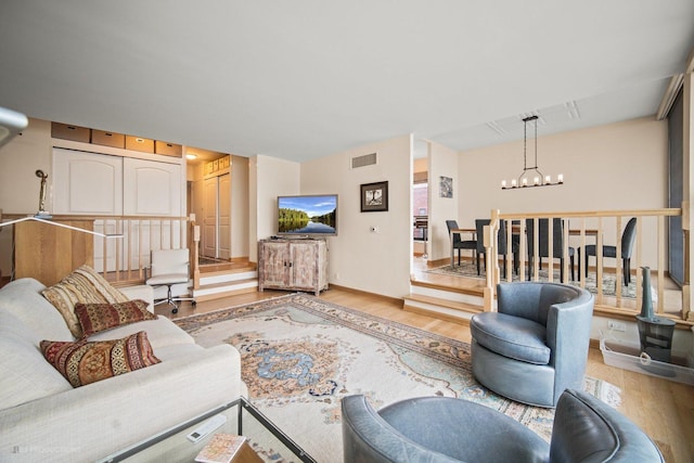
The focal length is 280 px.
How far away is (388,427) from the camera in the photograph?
0.69m

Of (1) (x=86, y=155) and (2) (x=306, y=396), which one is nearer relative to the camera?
(2) (x=306, y=396)

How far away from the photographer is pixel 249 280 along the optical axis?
5.11 m

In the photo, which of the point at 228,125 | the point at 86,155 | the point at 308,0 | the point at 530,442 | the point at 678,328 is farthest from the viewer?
the point at 86,155

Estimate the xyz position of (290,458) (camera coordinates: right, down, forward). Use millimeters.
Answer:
(-211, 840, 1042)

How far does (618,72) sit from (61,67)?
15.6ft

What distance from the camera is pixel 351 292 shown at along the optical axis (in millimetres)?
4863

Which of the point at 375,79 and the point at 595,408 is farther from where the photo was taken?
the point at 375,79

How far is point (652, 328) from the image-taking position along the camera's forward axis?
7.43 ft

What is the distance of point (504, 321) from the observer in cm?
217

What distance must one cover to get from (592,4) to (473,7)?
0.73 metres

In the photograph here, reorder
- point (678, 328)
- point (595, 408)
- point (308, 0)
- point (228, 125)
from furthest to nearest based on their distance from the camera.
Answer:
1. point (228, 125)
2. point (678, 328)
3. point (308, 0)
4. point (595, 408)

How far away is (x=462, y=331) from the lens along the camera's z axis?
3.16 m

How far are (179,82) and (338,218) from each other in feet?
10.0

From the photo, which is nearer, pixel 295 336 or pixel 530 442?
pixel 530 442

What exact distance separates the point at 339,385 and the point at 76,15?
3.02 metres

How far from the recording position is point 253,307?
3.98 meters

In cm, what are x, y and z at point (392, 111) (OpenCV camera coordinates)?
(53, -141, 328)

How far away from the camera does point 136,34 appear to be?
1.94m

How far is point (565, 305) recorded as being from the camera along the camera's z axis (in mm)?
1811

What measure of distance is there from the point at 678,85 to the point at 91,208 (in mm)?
8321

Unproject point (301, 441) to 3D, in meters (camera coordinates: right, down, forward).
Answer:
(-0.25, 1.17, 1.56)

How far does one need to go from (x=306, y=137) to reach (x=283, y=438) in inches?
151
